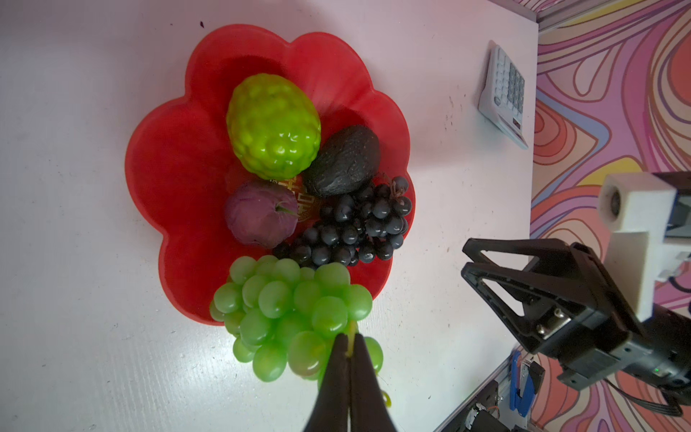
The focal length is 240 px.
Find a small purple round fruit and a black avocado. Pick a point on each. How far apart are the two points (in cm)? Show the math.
Small purple round fruit: pixel (261, 212), depth ≈ 19.2 cm
Black avocado: pixel (342, 160), depth ≈ 22.7 cm
Gap in the image plane ≈ 7.9 cm
Depth gap = 22.7 - 19.2 = 3.5 cm
Distance = sqrt(gap in the image plane^2 + depth gap^2) = sqrt(7.9^2 + 3.5^2) = 8.6 cm
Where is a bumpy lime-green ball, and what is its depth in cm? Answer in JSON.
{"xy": [274, 127], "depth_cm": 17.3}
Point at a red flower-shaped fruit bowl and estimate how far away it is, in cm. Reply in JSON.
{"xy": [168, 150], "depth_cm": 16.7}
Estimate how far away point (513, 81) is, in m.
0.431
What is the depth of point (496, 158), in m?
0.462
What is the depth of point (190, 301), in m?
0.177
